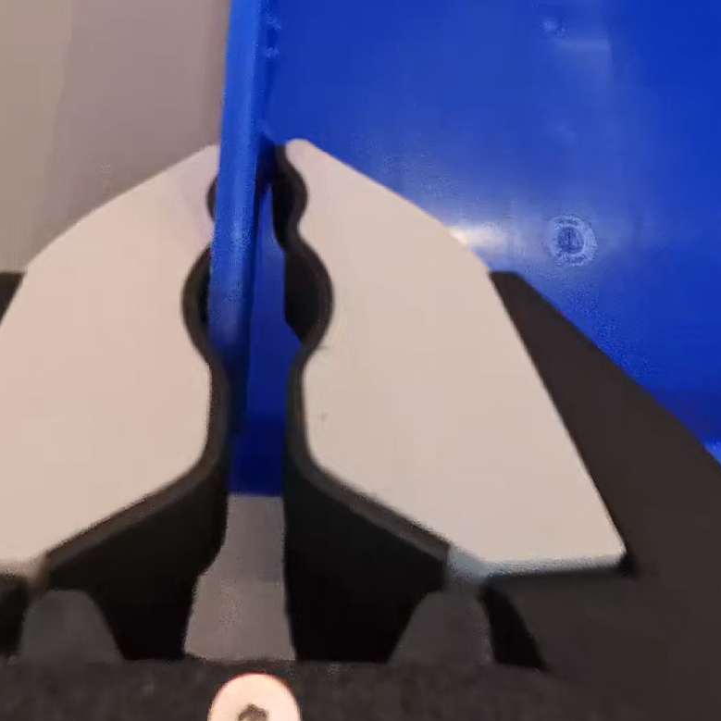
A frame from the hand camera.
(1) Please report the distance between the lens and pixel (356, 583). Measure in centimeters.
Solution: 7.8 cm, roughly.
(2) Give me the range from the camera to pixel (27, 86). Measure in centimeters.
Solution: Looks like 19.1 cm.
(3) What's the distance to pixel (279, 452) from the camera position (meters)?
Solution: Around 0.143 m.
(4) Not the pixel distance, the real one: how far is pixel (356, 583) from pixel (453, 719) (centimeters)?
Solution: I'd say 2.3 cm.
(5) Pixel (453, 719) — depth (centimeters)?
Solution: 5.7 cm, roughly.
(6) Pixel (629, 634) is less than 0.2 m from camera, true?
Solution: yes
